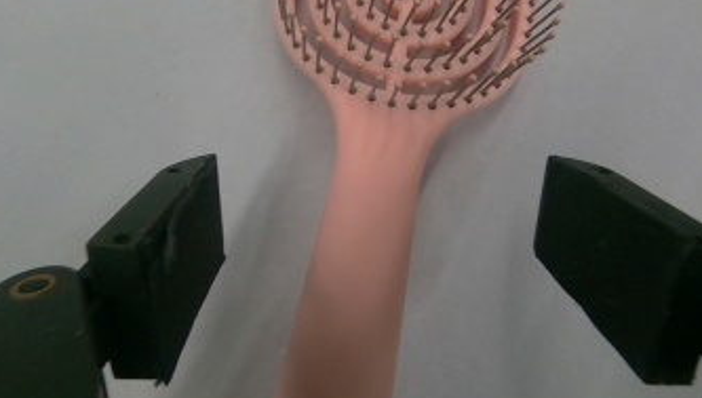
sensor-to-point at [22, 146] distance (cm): 12.5
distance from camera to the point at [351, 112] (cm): 9.5
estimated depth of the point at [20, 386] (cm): 4.7
